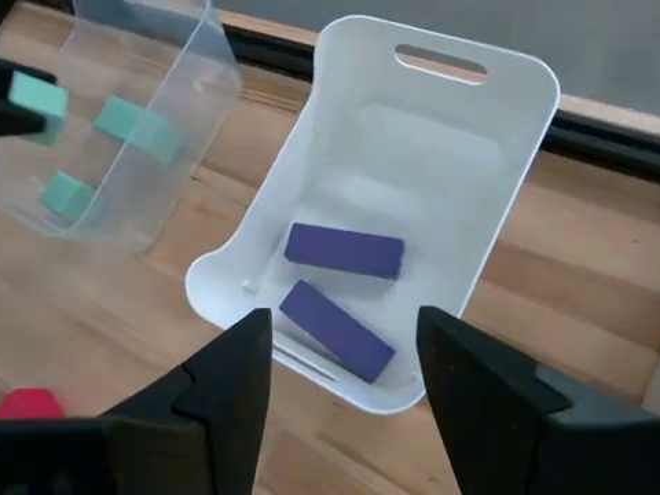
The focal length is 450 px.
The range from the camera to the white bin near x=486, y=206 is 294 mm.
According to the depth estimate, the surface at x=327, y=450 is 275 mm from the camera.
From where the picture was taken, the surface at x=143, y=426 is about 41 mm away.
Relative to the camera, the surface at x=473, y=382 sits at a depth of 78 mm.
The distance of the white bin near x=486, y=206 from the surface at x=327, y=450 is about 185 mm.
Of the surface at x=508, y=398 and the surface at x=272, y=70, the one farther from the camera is the surface at x=272, y=70.
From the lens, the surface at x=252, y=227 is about 277 mm away.
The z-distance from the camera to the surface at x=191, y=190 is 349 mm.
